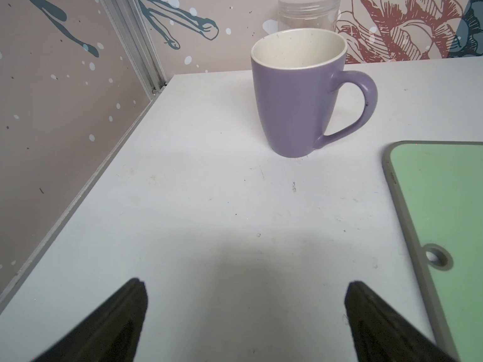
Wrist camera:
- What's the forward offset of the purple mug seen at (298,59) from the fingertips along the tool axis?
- 18.5 centimeters
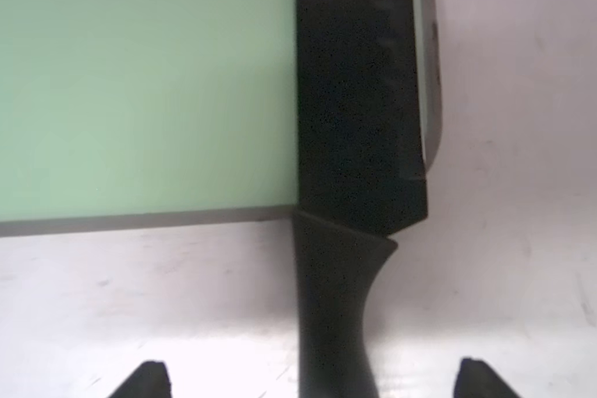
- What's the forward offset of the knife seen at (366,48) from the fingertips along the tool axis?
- 7.8 centimeters
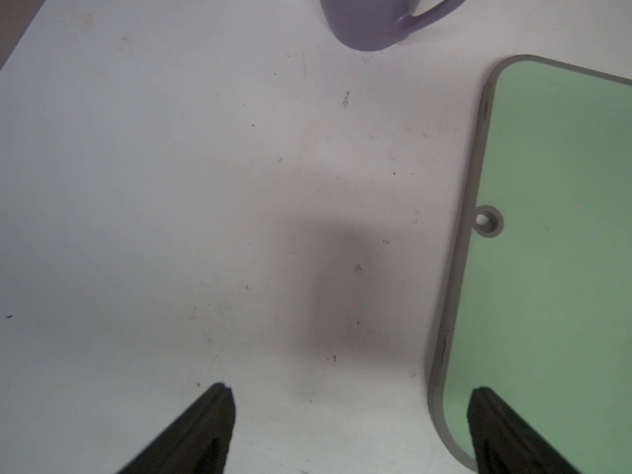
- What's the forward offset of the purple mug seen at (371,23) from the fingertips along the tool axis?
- 15.3 centimeters
